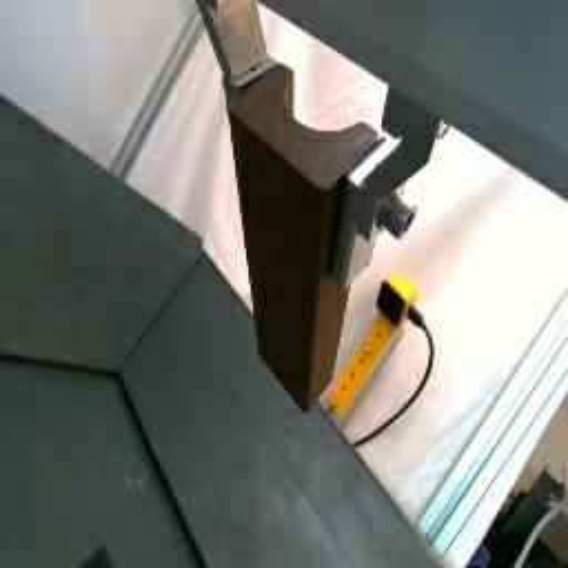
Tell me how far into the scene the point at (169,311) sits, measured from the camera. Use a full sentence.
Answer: From where the picture was taken, the point at (169,311) is about 0.544 meters away.
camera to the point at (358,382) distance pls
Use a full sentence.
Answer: The distance from the camera to the point at (358,382) is 0.516 meters.
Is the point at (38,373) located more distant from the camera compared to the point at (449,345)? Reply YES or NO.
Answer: NO.
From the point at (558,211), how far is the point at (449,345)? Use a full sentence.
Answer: Measured in 3D, the distance from the point at (558,211) to the point at (449,345) is 0.204 meters.
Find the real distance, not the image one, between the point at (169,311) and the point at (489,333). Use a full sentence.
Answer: In the real scene, the point at (169,311) and the point at (489,333) are separated by 0.469 meters, point to point.
